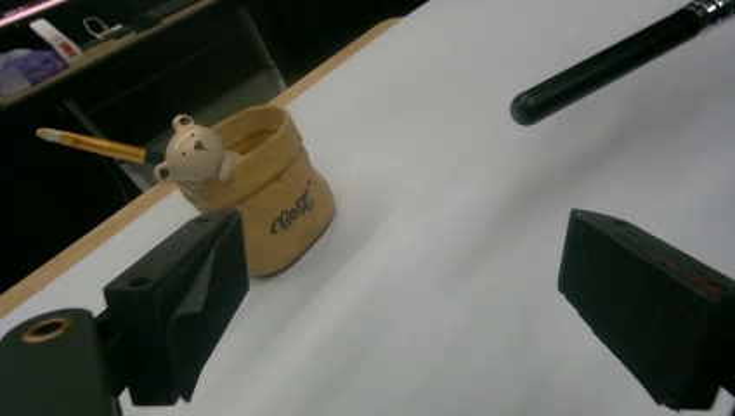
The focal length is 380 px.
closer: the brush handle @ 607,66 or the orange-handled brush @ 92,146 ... brush handle
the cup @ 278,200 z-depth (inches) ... 8.4
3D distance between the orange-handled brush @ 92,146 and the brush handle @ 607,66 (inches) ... 9.0
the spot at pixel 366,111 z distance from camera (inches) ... 14.4
